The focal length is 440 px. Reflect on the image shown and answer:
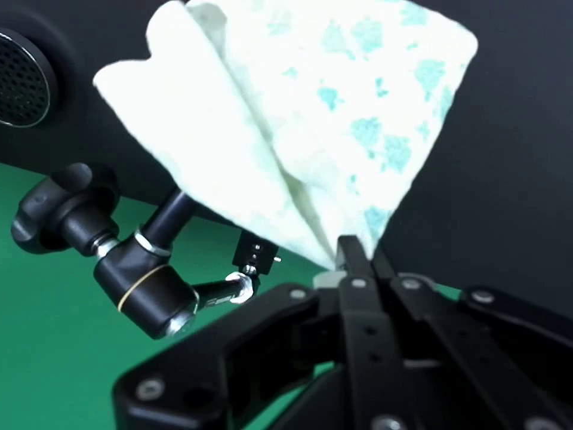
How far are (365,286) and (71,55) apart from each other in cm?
41.2

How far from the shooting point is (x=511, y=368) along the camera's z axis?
86 millimetres

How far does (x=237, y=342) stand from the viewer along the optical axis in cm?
9.9

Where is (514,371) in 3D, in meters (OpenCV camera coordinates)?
(0.044, 0.030, 0.085)

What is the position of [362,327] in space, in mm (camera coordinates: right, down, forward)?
(17, 25, 99)

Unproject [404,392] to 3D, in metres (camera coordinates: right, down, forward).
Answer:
(0.021, 0.031, 0.077)

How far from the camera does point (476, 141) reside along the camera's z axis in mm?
421

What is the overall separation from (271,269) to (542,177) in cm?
30.9

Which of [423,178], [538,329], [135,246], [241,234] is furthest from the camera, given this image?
[241,234]

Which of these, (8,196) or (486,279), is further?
(486,279)

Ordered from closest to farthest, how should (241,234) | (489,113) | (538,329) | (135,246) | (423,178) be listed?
(538,329) < (135,246) < (489,113) < (423,178) < (241,234)

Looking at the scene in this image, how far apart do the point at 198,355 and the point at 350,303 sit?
0.042m

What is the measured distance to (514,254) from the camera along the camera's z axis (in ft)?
1.624

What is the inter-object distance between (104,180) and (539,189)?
1.325 ft

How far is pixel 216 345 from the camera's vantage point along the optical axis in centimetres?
9.8

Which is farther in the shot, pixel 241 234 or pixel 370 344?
pixel 241 234

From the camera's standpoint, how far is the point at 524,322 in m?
0.110

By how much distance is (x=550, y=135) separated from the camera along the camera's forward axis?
16.08 inches

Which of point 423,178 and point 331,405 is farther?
point 423,178

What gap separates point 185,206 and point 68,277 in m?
0.249

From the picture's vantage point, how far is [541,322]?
0.110 metres

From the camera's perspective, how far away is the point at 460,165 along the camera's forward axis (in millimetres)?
437

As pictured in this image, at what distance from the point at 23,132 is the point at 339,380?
508 mm
